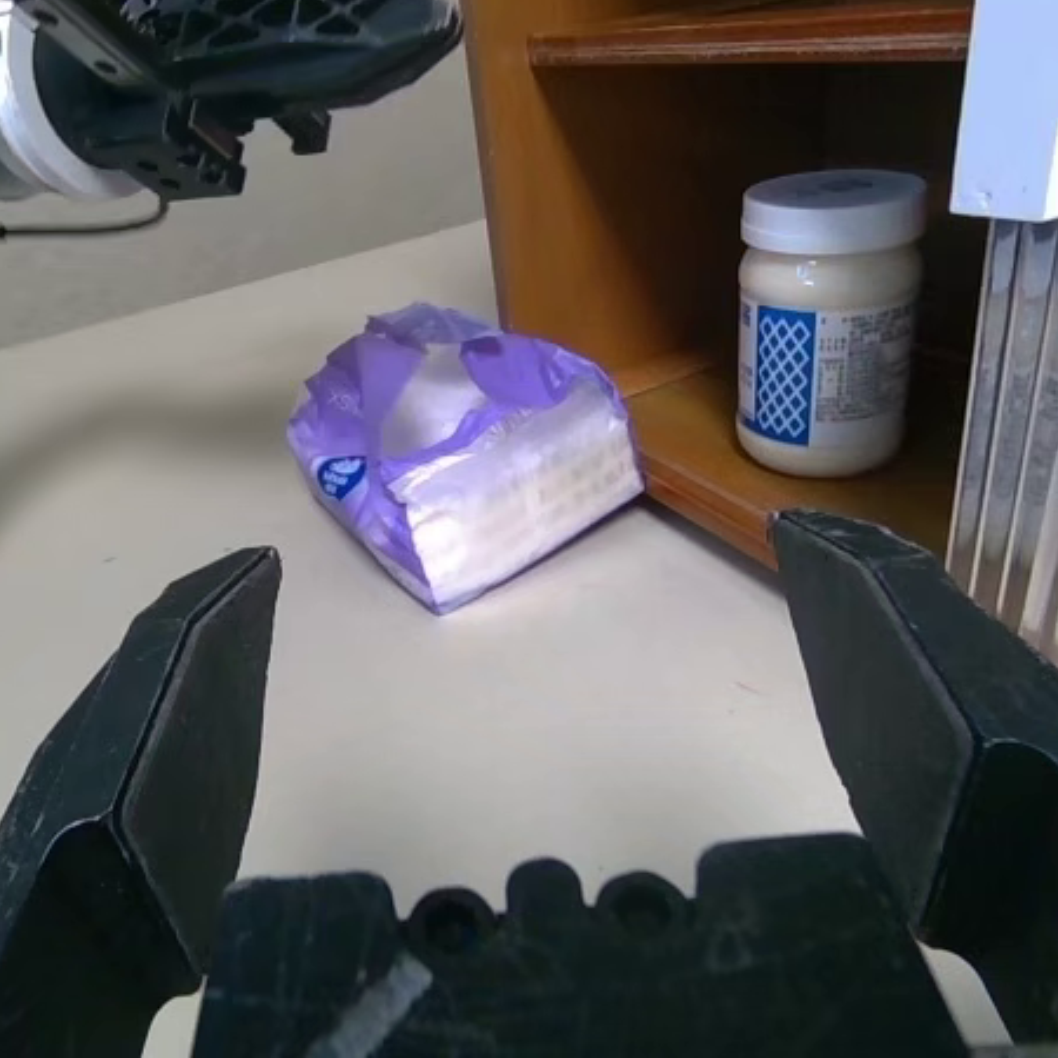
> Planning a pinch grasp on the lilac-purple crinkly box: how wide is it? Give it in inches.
3.7
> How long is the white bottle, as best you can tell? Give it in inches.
3.5
